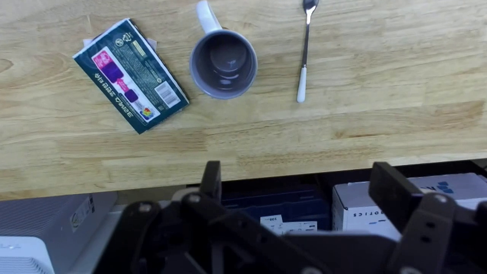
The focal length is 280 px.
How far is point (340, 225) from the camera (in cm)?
80.7
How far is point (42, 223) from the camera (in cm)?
95.5
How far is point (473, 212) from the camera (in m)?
0.113
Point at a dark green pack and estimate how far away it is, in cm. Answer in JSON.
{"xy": [131, 75], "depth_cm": 44.3}
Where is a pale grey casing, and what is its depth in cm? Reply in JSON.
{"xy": [38, 220], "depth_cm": 96.6}
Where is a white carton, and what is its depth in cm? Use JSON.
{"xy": [357, 207], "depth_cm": 75.7}
